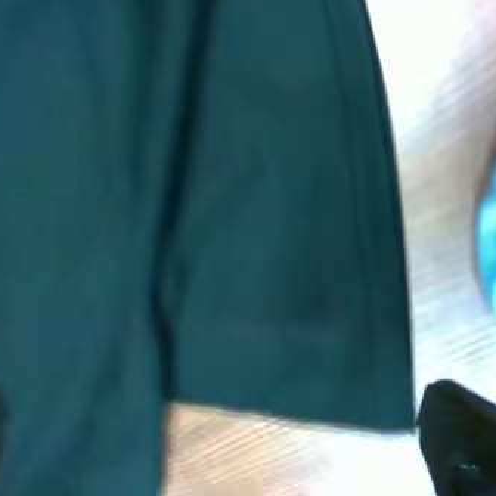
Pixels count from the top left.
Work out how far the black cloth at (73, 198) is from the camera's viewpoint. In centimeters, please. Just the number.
29.7
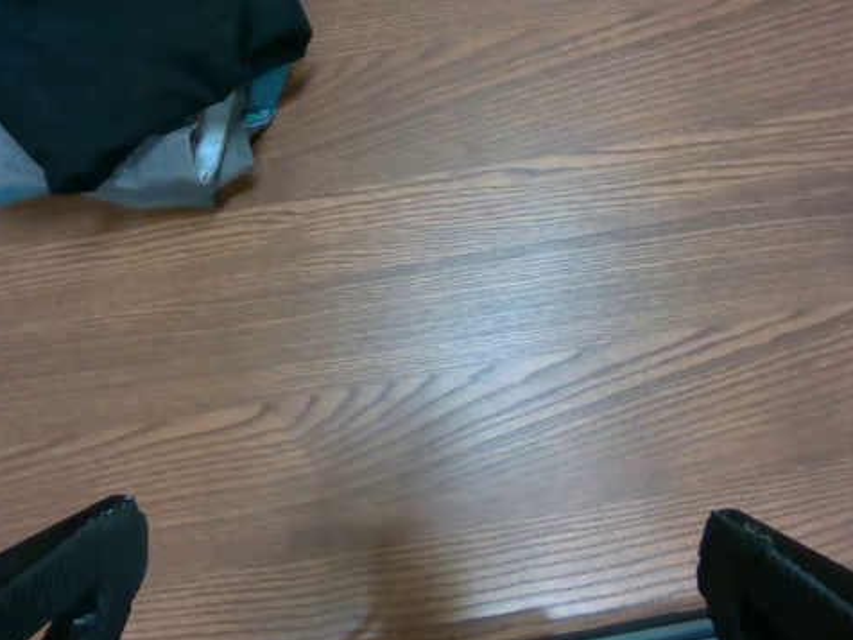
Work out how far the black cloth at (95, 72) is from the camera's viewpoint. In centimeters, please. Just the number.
37.4
